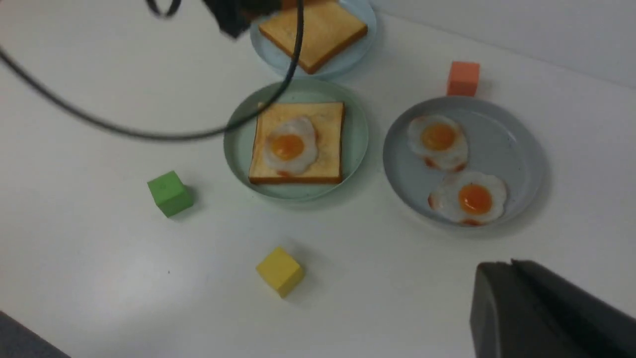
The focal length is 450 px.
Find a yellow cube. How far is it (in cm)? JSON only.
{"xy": [279, 269], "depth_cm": 47.4}
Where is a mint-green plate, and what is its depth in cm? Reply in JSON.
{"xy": [308, 90], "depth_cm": 62.1}
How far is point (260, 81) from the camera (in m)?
0.65
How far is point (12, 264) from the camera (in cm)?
53.5
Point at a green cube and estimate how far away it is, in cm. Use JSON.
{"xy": [169, 190], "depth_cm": 52.8}
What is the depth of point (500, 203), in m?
0.53
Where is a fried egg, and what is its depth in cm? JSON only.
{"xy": [436, 138], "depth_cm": 56.9}
